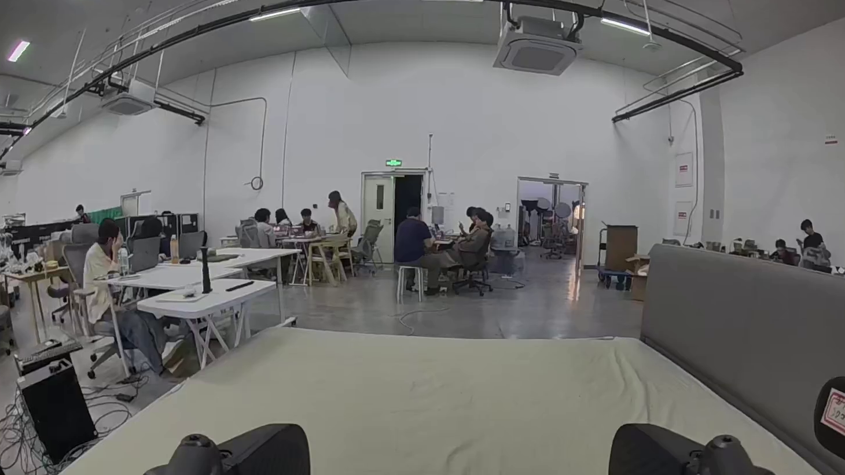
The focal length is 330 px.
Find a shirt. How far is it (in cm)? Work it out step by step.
Location: (410, 237)
Edge pixels: (409, 262), (416, 219)
Span in the image = √((416 - 409)² + (262 - 219)²) = 44 px
Actual span ≈ 56.5 cm
Distance from the camera = focal length · actual span / span in the image = 330 · 56.5 / 44 = 423.8 cm
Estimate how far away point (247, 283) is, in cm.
144.3
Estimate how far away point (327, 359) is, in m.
1.263
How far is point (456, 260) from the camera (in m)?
4.588
